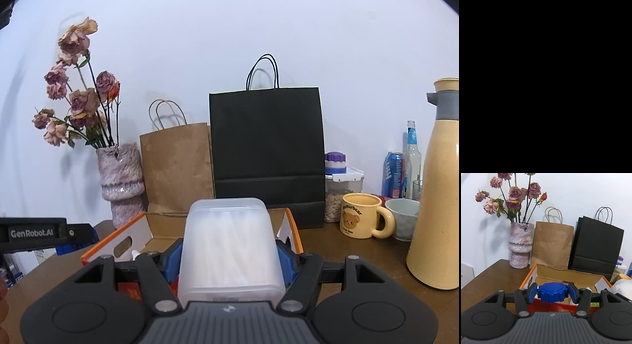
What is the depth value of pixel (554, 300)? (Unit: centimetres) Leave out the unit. 12.4
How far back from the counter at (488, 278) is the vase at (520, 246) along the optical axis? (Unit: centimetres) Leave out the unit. 9.2
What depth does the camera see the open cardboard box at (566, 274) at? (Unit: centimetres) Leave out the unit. 44.8
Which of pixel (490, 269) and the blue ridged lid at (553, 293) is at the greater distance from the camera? pixel (490, 269)
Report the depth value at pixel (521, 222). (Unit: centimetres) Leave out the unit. 43.7
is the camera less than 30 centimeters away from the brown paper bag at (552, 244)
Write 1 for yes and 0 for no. 0
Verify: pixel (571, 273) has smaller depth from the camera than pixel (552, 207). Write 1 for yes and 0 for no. 1
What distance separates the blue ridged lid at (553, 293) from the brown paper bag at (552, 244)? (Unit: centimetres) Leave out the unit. 40.5
